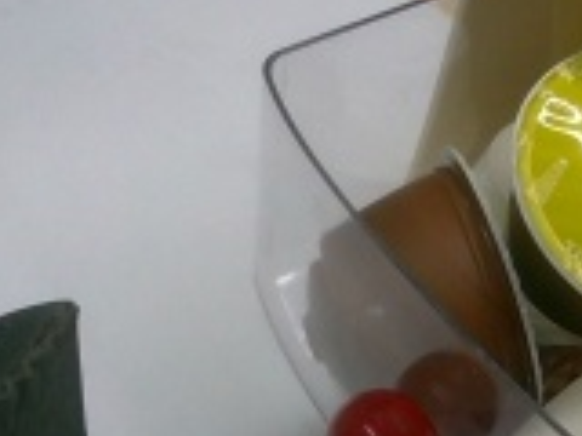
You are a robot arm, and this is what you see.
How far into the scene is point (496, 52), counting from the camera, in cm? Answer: It's about 18 centimeters away.
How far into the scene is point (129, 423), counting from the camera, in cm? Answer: It's about 26 centimeters away.
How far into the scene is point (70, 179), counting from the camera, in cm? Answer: It's about 34 centimeters away.
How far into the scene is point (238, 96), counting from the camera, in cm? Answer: It's about 40 centimeters away.
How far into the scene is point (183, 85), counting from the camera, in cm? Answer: It's about 40 centimeters away.
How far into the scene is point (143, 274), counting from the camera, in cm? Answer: It's about 30 centimeters away.
